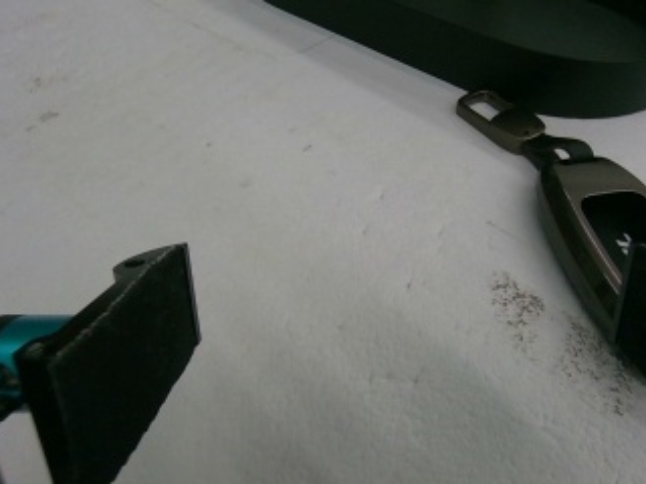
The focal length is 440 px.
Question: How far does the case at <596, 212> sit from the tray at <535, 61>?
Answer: 8 cm.

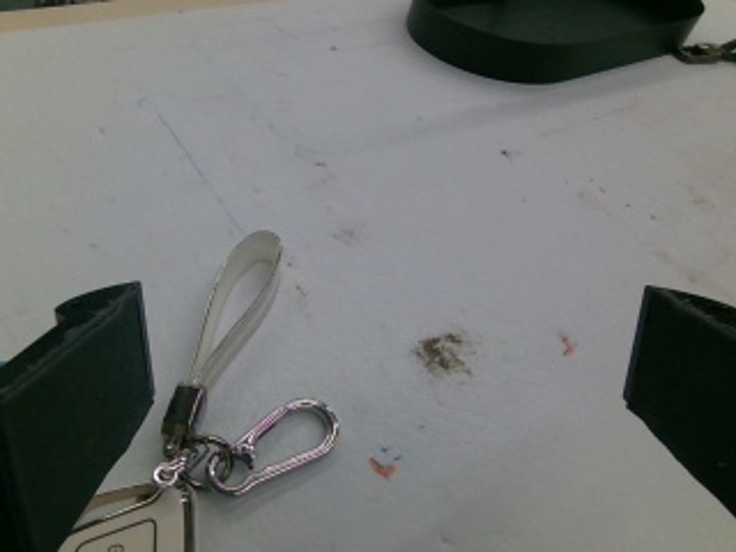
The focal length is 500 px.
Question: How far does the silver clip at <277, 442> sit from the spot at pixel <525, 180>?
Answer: 21 cm.

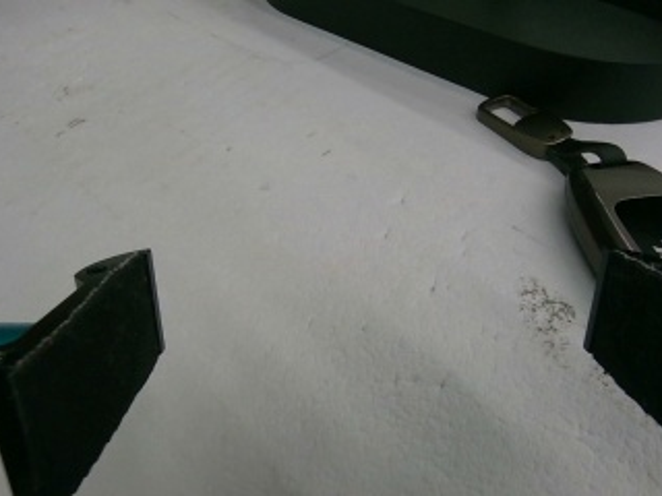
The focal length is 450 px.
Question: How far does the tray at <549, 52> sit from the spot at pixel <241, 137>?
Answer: 14 cm.

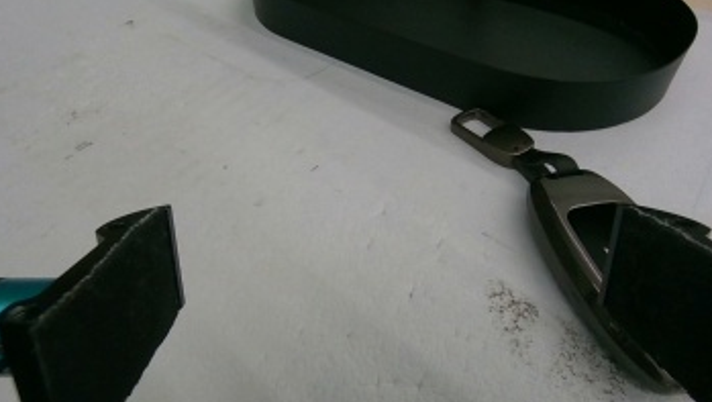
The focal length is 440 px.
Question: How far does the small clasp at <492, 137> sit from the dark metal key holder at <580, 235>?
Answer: 7 cm.

